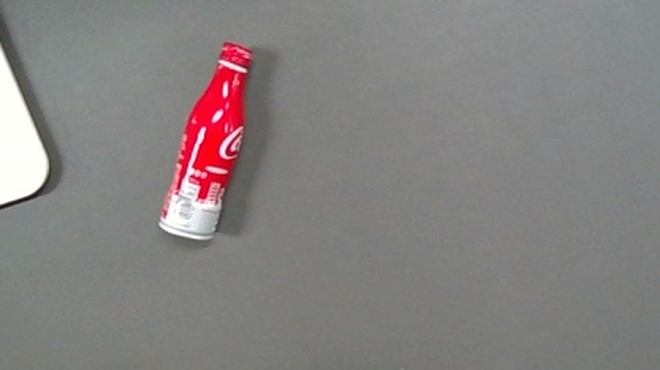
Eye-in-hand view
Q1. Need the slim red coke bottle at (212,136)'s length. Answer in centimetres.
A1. Probably 19.1 cm.

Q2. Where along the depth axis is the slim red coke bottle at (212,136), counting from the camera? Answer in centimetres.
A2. Around 58.2 cm.

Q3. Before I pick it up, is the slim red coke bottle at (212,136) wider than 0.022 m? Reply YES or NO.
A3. YES

